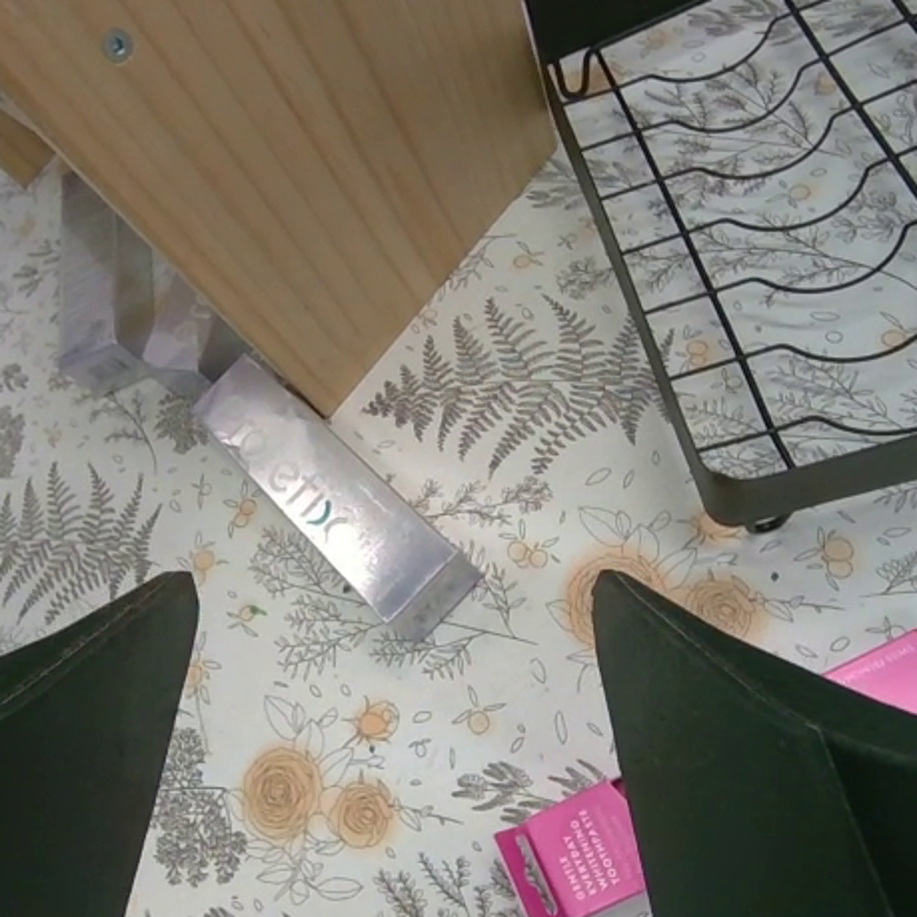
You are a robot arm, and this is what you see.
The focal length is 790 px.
Could you check if the pink box @ (572, 860) is to the left or right of the silver toothpaste box @ (412, 578) in this image? Answer: Right
To put the silver toothpaste box @ (412, 578) at the pink box @ (572, 860), which way in the frame must it move? Answer with up or down. Answer: Down
Would the fingertips undershoot the silver toothpaste box @ (412, 578) if the gripper advanced 200 mm? Answer: Nope
